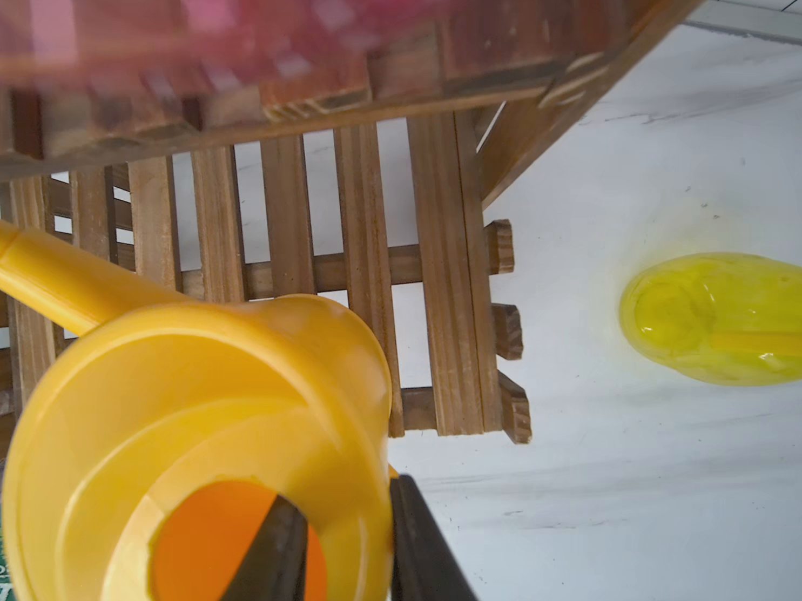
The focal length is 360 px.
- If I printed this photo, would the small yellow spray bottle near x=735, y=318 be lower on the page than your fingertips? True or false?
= false
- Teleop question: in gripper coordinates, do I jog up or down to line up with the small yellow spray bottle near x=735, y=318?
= down
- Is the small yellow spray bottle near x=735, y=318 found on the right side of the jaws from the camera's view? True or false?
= true
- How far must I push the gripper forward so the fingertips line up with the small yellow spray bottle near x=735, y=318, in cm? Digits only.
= 12.9
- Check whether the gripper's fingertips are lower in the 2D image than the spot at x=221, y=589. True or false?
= false
